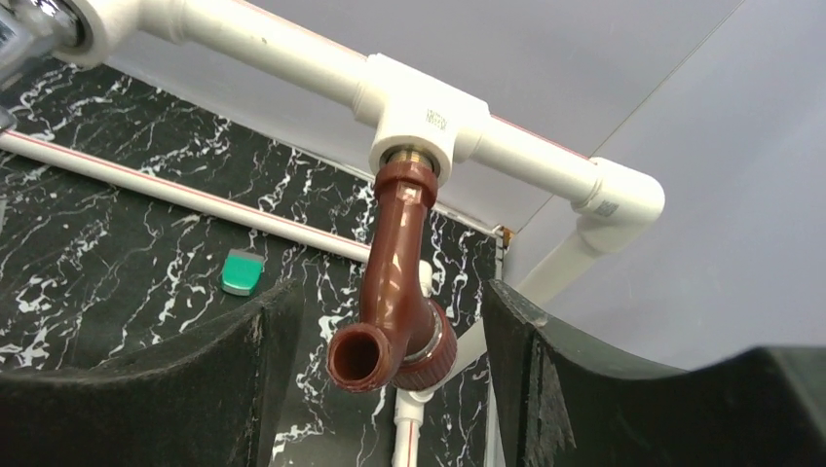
[request] Which way do you tap the chrome tap seen at (38, 21), left or right in this view, to open the gap between it and the dark reddish-brown faucet seen at (394, 349)?
[reply] left
[request] Turn the image upside down: which of the chrome tap seen at (38, 21) or the dark reddish-brown faucet seen at (394, 349) would now appear higher?
[reply] the dark reddish-brown faucet
[request] Someone told to hand over the left one of the dark reddish-brown faucet seen at (394, 349) and the chrome tap seen at (38, 21), as seen in this photo, gives the dark reddish-brown faucet seen at (394, 349). Was that wrong?
[reply] yes
